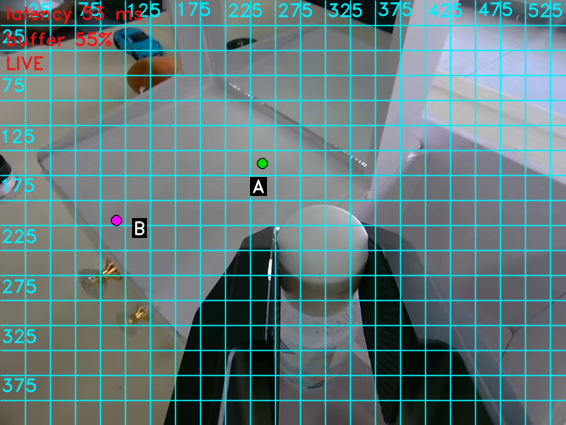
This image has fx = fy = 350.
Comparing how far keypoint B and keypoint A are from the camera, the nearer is keypoint B.
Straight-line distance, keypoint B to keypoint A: 0.084 meters.
